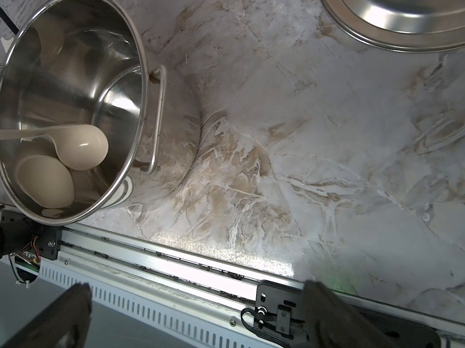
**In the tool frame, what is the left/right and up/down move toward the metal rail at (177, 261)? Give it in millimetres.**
Move the gripper 39 mm left and 225 mm down.

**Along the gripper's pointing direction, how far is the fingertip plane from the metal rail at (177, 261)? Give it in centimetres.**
Approx. 21.6 cm.

